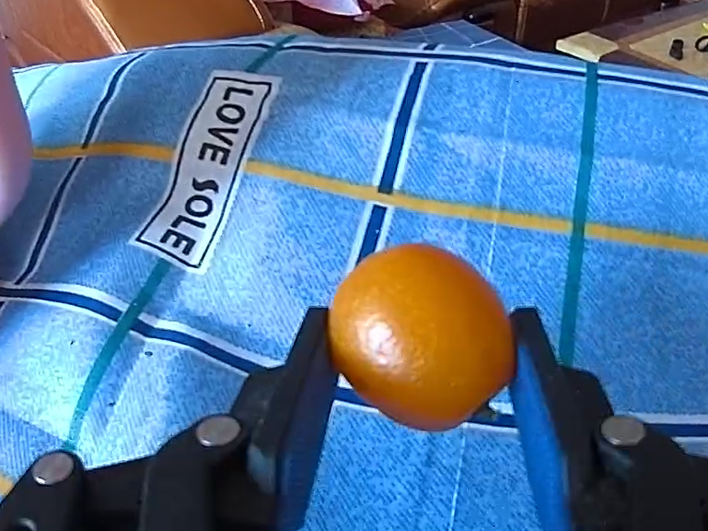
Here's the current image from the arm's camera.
Which side of the image should the blue checked cloth at column 701, row 240 move toward to become horizontally centred?
=> left
To place the orange at column 419, row 326 at the blue checked cloth at column 701, row 240, which direction across the image would it travel, left or right?
=> right
The orange at column 419, row 326 is the target. Does the blue checked cloth at column 701, row 240 need to go farther from the camera or closer to it to reach it? Answer with one word.
=> closer
Is the orange at column 419, row 326 too wide to fit between gripper fingers that open to 60 millimeters? (yes/no)
=> no
